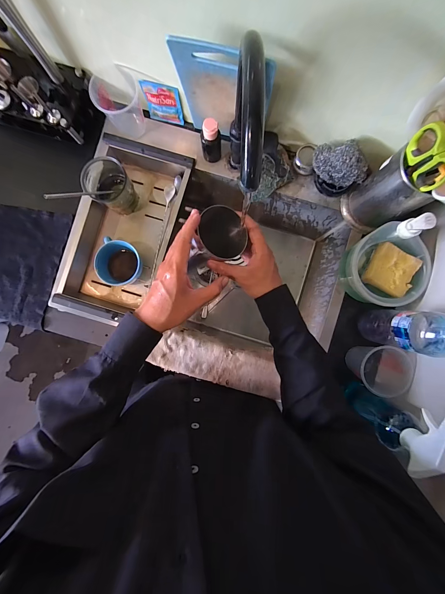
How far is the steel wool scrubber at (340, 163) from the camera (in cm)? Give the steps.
Opposite edges: (312, 163), (367, 163)
True size ≈ 10.0 cm
Size in pixels = 367 − 312 = 55 px
Focal length ≈ 260 px
Distance = focal length × true size ÷ size in pixels = 260 × 10.0 ÷ 55 = 47.3 cm
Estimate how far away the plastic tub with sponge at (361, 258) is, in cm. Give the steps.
Opposite edges: (340, 265), (432, 265)
True size ≈ 17.7 cm
Size in pixels = 432 − 340 = 92 px
Distance = focal length × true size ÷ size in pixels = 260 × 17.7 ÷ 92 = 50.0 cm
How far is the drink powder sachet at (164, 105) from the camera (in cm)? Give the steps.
Opposite edges: (139, 80), (183, 125)
True size ≈ 12.8 cm
Size in pixels = √((183 − 139)² + (125 − 80)²) = 63 px
Distance = focal length × true size ÷ size in pixels = 260 × 12.8 ÷ 63 = 52.8 cm
